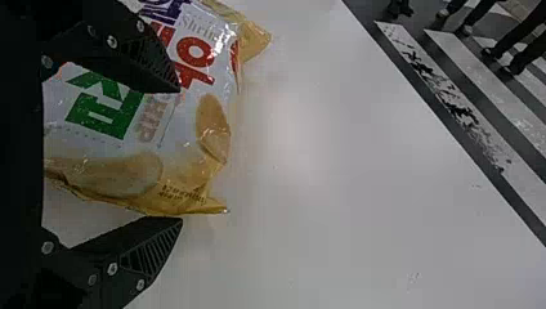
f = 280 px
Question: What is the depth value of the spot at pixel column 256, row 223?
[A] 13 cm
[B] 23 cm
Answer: [B]

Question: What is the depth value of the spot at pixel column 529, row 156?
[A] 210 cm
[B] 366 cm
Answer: [A]

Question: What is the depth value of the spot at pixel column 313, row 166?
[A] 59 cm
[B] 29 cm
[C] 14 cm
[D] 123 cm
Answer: [B]

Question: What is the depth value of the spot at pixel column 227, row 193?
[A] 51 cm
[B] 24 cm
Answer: [B]

